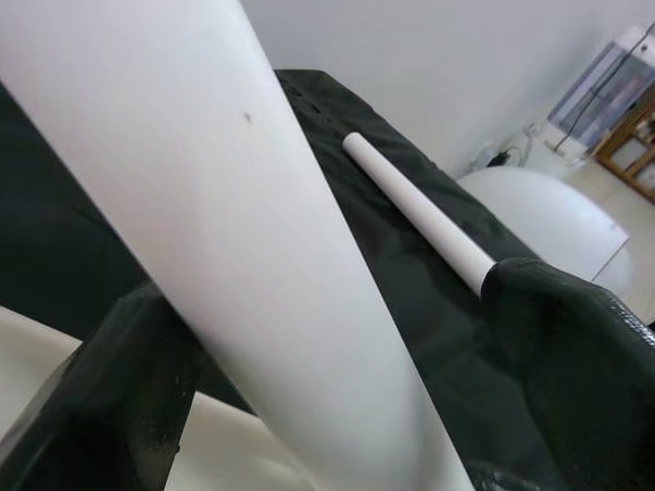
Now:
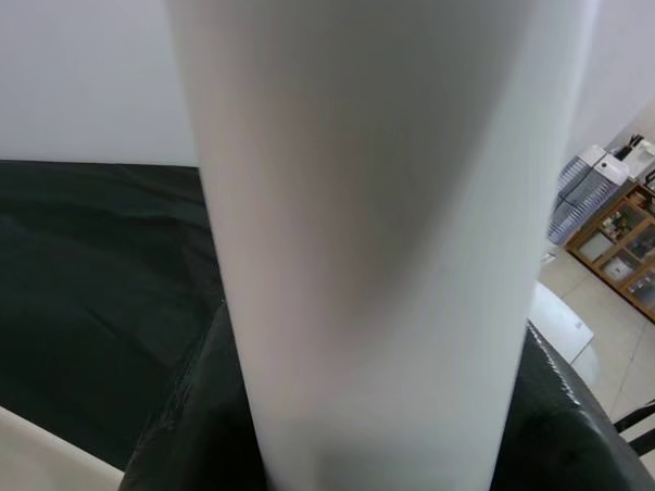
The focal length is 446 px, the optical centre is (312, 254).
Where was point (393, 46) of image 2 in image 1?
out of view
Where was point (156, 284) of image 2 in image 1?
hidden
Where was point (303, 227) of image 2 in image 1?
out of view
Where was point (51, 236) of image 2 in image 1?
[21, 132]
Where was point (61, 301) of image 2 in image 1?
[35, 195]
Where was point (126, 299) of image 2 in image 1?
hidden
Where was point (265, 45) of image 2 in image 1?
out of view
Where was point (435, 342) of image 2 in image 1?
out of view
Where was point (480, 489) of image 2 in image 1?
out of view
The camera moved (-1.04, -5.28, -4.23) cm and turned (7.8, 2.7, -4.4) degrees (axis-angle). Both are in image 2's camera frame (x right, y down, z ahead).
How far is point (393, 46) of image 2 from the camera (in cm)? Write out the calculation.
Match in image 1: out of view, so can't triangulate
Depth ~ 4.4 cm
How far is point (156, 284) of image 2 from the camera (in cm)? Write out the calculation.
Match in image 1: hidden, so can't triangulate
Depth ~ 41.9 cm
